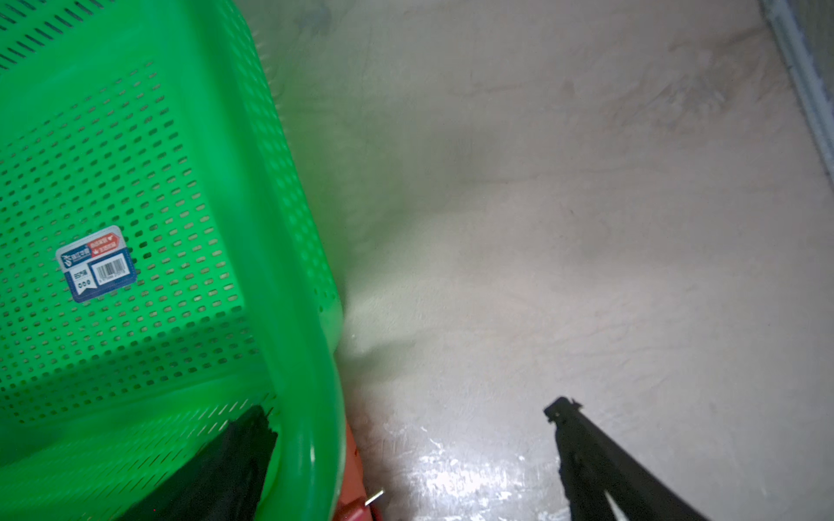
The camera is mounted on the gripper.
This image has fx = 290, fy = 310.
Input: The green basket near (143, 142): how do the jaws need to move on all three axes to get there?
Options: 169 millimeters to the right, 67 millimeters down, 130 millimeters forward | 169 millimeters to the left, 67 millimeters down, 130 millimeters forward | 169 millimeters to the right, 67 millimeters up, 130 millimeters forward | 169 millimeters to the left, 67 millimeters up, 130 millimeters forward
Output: 169 millimeters to the left, 67 millimeters up, 130 millimeters forward
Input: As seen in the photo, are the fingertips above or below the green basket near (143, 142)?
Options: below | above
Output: below
